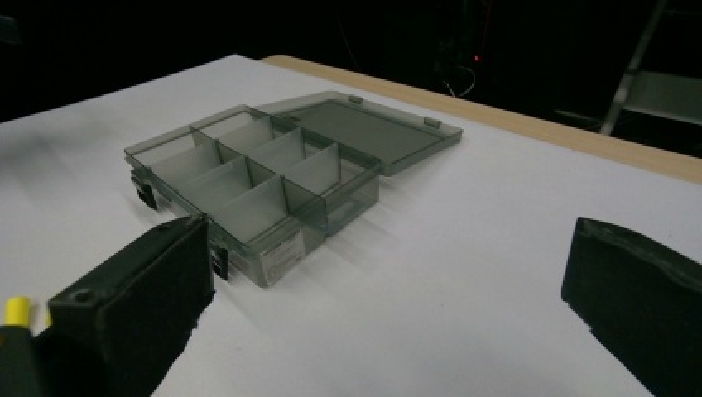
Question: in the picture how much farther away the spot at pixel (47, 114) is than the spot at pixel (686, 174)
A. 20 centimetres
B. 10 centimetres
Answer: A.

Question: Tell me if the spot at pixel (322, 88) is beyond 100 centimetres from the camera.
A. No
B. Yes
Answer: A.

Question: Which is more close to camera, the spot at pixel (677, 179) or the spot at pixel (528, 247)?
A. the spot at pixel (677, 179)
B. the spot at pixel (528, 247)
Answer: B.

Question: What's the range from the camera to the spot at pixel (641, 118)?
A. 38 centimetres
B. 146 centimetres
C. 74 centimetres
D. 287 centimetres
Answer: B.

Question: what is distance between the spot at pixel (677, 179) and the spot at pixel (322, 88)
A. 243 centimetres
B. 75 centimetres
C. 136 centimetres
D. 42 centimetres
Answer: D.

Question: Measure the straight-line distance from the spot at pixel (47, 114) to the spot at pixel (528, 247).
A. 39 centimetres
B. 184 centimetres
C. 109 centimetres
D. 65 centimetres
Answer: D.

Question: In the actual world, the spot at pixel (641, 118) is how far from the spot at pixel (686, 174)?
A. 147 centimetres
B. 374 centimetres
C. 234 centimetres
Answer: A.

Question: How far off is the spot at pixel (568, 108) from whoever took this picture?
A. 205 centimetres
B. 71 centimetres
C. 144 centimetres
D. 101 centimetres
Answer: C.

